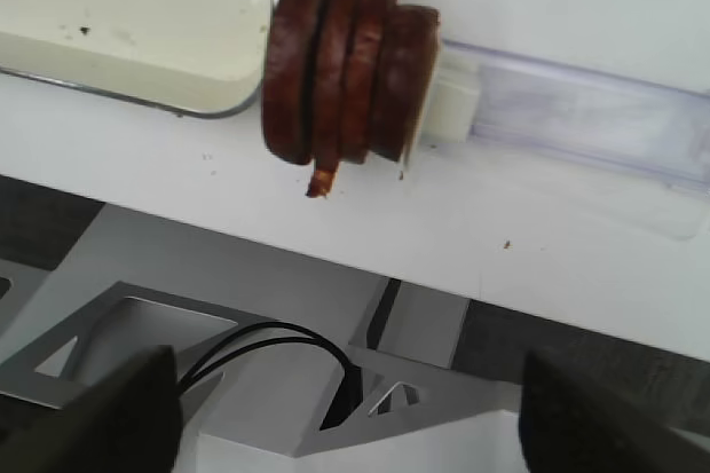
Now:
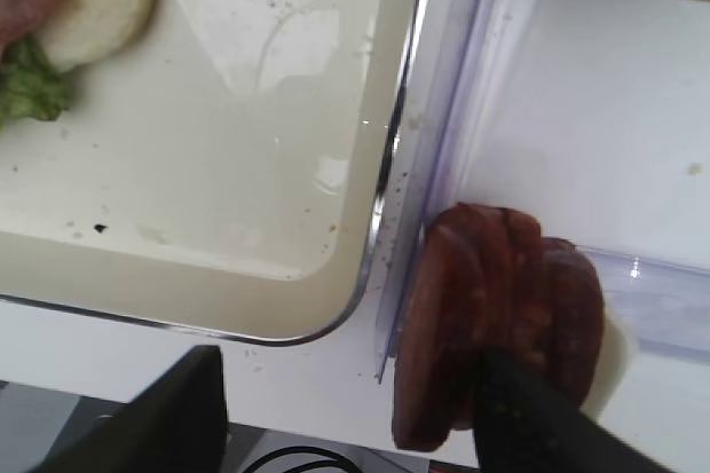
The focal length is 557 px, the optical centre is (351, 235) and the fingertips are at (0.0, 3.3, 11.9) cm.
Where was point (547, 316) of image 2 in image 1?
[379, 32]
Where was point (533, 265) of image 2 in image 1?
out of view
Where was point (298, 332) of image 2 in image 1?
[224, 106]
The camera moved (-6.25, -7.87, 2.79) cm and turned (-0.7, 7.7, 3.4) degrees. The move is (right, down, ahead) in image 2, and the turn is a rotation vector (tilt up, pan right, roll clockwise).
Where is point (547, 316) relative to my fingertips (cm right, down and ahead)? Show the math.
Match in image 1: (379, 32)
Lens distortion: small
Without the rotation = (379, 32) rotated by (0.7, -7.7, -3.4) degrees = (292, 24)
Parallax in y = 24 - 316 = -292 px
Pixels from centre = 24 - 235 = -211 px
Depth = (focal length * move down - pixels from centre * move ahead) / parallax = (557 * (-7.87) - (-211) * 2.79) / (-292) = (-4383.59 - (-588.69)) / (-292) = -3794.9 / (-292) = 13.0 cm
Right of the camera = (x - centre x) * depth / focal length = (547 - 351) * 13.0 / 557 = 4.6 cm
Down from the camera = (y - centre y) * depth / focal length = (316 - 235) * 13.0 / 557 = 1.9 cm
Offset = (right, down, depth) - fingertips = (4.6, 1.9, 13.0) - (0.0, 3.3, 11.9) = (4.6, -1.4, 1.1) cm
Between the fingers? maybe
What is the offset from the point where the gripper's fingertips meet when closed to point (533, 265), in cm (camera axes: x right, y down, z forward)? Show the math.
Match in image 1: out of view, so can't triangulate
Depth: about 13.5 cm
Right of the camera = (x - centre x) * depth / focal length = (533 - 351) * 13.5 / 557 = 4.4 cm
Down from the camera = (y - centre y) * depth / focal length = (265 - 235) * 13.5 / 557 = 0.7 cm
Offset = (right, down, depth) - fingertips = (4.4, 0.7, 13.5) - (0.0, 3.3, 11.9) = (4.4, -2.6, 1.6) cm
Between the fingers? no
